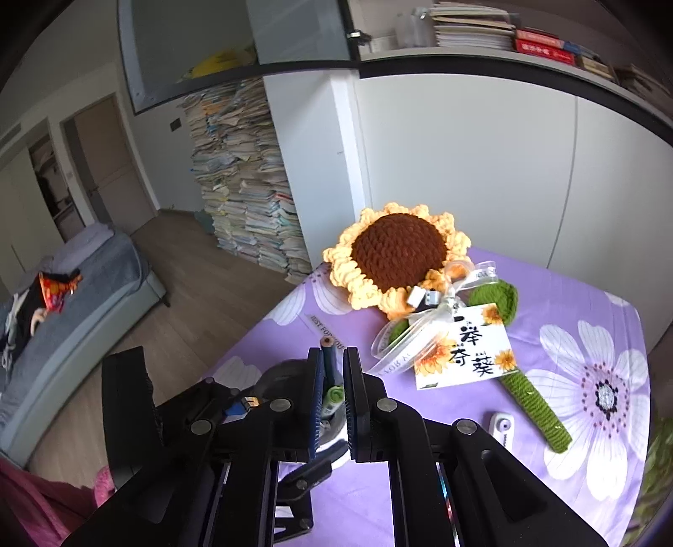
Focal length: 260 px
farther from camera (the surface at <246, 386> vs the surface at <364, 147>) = surface at <364, 147>
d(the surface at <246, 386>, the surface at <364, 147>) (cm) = 60.9
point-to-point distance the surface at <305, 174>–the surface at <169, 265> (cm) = 150.8
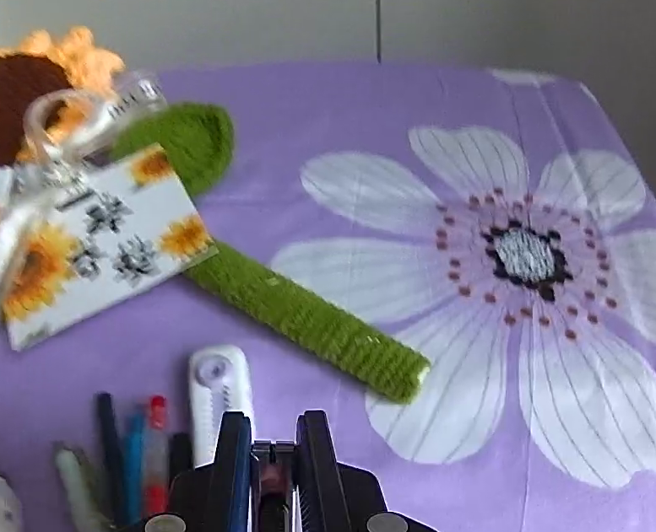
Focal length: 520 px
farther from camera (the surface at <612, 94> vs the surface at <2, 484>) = surface at <612, 94>
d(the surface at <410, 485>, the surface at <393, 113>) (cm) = 25.4
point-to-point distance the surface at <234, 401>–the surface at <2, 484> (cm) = 10.6
